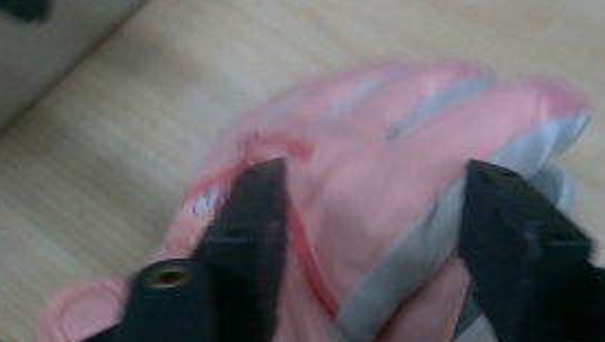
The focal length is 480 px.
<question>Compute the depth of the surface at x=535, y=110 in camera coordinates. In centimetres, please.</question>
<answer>Around 12.8 centimetres.</answer>
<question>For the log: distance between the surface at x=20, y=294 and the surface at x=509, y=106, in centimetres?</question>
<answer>The distance is about 20.8 centimetres.</answer>
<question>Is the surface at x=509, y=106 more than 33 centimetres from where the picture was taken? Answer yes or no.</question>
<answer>no</answer>
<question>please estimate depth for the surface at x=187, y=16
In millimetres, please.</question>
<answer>It's 281 millimetres away.</answer>
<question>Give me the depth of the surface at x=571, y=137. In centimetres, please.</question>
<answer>Close to 13.5 centimetres.</answer>
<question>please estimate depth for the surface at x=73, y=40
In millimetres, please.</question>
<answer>258 millimetres from the camera.</answer>
